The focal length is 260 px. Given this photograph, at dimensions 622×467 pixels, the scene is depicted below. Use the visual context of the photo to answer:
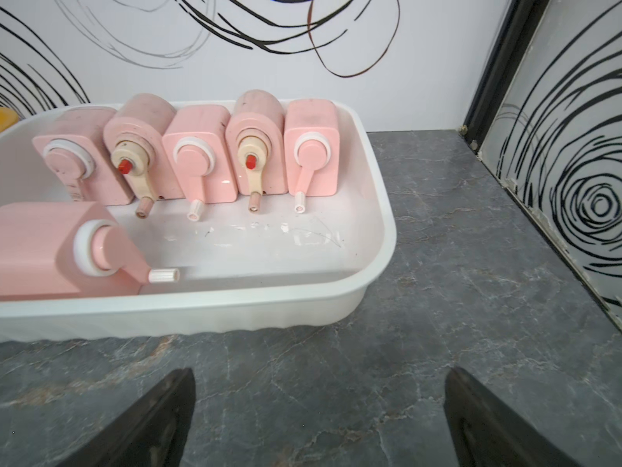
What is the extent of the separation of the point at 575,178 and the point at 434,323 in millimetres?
248

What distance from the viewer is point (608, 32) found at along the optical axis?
248 mm

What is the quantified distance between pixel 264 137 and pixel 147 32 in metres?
0.271

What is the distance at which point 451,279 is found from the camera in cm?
22.5

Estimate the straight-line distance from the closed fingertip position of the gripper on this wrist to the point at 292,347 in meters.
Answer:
0.102

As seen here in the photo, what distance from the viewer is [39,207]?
0.572 feet

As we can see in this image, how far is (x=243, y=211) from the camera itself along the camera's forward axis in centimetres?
28.2

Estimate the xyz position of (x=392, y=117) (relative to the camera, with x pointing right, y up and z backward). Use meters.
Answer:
(0.135, 0.179, -0.426)

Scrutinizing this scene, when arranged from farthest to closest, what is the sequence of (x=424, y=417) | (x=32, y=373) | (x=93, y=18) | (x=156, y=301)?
(x=93, y=18), (x=32, y=373), (x=424, y=417), (x=156, y=301)

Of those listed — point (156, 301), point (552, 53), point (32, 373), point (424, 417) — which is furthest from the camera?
point (552, 53)

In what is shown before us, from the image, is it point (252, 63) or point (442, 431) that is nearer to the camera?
point (442, 431)

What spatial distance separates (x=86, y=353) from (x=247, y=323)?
0.125 metres

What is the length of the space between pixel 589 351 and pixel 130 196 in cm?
42.9

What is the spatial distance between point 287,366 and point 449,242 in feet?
0.604

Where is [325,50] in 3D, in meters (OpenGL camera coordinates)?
(0.021, 0.243, -0.369)

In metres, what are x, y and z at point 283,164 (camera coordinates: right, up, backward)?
(-0.028, 0.066, -0.268)

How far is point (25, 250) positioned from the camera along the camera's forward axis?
0.502 feet

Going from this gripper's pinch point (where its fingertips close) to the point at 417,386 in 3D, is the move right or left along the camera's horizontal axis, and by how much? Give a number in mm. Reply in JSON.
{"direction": "right", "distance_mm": 68}

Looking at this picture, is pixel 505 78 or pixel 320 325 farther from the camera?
pixel 505 78

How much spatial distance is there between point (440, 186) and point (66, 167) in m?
0.384

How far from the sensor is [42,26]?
352 millimetres

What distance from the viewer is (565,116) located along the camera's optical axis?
0.292 m

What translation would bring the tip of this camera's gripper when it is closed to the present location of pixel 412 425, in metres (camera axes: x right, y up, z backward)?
(0.059, -0.060, -0.063)

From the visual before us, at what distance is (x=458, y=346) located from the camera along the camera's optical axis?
0.188 m

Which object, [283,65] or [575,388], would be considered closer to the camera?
[575,388]

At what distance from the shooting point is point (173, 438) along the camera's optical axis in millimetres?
85

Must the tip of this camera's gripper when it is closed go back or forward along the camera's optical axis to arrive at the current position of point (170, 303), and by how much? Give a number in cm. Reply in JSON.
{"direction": "forward", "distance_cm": 4.1}
